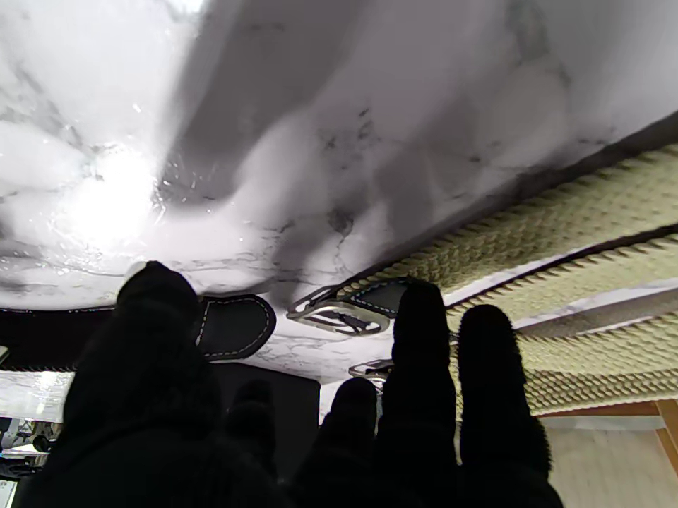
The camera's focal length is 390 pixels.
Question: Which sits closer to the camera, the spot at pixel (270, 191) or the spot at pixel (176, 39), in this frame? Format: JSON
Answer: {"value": "spot at pixel (176, 39)"}

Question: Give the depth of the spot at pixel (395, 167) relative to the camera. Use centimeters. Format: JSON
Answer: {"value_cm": 11}

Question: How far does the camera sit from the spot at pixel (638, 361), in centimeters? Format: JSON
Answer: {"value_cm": 18}

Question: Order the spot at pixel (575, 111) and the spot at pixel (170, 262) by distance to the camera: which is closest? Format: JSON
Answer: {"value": "spot at pixel (575, 111)"}

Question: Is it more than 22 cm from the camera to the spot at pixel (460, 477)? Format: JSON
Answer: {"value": false}

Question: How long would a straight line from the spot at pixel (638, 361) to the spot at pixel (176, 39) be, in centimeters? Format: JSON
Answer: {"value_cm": 22}

